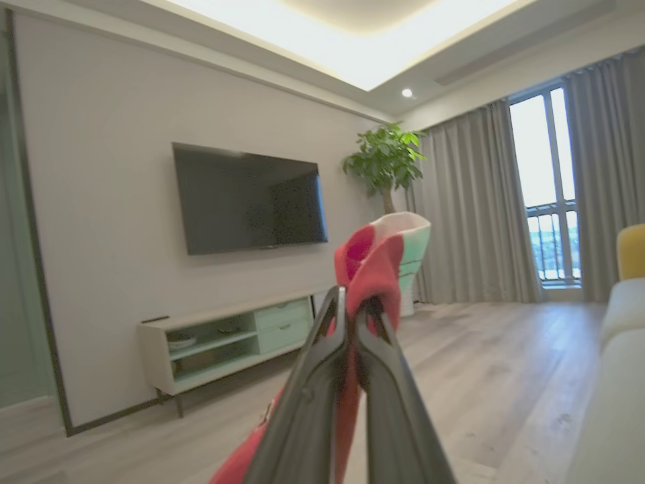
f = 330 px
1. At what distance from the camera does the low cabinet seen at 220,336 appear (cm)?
About 206.6 centimetres
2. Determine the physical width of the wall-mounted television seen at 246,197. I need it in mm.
About 705 millimetres
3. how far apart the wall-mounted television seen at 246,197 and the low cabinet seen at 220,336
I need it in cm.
About 100.1 centimetres
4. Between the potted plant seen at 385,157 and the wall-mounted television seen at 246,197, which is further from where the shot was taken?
The potted plant
